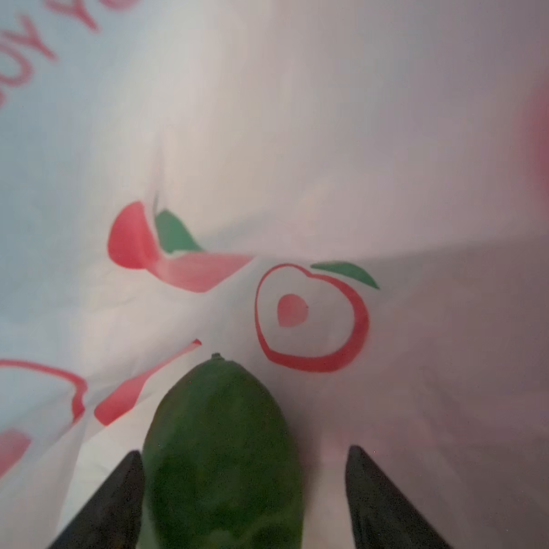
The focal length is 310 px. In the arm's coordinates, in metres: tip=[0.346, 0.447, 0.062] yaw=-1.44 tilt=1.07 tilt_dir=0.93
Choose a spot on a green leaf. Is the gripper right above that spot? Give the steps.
Green leaf: pixel (340, 267)
Going straight down, the gripper lands at: (236, 458)
Offset right in the image ≈ 0.010 m
Offset up in the image ≈ 0.061 m
Image right, in the arm's axes = (cos(yaw), sin(yaw)) = (cos(-1.44), sin(-1.44)) = (0.130, -0.991)
Image up, in the arm's axes = (-sin(yaw), cos(yaw)) = (0.991, 0.130)
Move = offset right * image right + offset up * image up = 0.010 * (0.130, -0.991) + 0.061 * (0.991, 0.130) = (0.062, -0.002) m
New position = tip + move = (0.346, 0.447) + (0.062, -0.002) = (0.408, 0.445) m
Length of the move = sqrt(0.062^2 + (-0.002)^2) = 0.062 m
Lined up (within 0.02 m)? 0.062 >= 0.02, so no
